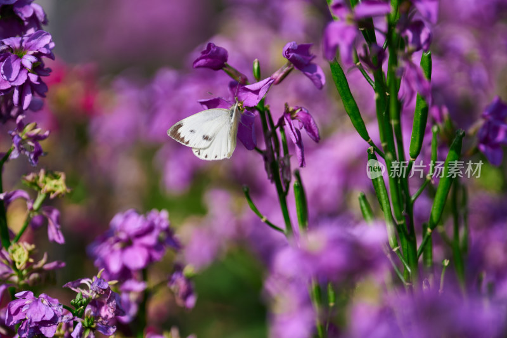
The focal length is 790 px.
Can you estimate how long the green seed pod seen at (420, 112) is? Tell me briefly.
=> I'd put the green seed pod seen at (420, 112) at 4.5 cm.
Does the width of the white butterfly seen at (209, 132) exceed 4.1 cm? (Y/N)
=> N
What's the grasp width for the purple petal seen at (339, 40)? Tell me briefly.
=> It's about 1.4 cm across.
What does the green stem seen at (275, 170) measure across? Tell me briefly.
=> Somewhere near 0.3 cm.
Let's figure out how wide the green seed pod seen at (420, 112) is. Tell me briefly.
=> Somewhere near 0.5 cm.
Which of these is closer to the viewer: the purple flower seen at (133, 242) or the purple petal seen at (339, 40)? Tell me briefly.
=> The purple petal.
